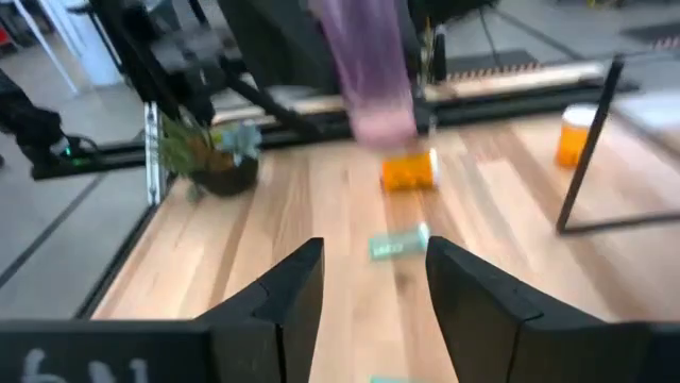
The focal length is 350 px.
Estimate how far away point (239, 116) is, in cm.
65.5
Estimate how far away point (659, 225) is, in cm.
34.3
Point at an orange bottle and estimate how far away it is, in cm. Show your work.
Location: (409, 169)
Opposite edges: (382, 171), (438, 168)
Size in the image = √((438 − 382)² + (171 − 168)²) = 56 px
Actual size ≈ 7.0 cm
Distance = focal length × actual size / size in the image = 350 × 7.0 / 56 = 43.8 cm
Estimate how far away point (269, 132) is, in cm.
58.8
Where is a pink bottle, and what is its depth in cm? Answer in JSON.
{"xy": [359, 22], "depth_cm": 9.0}
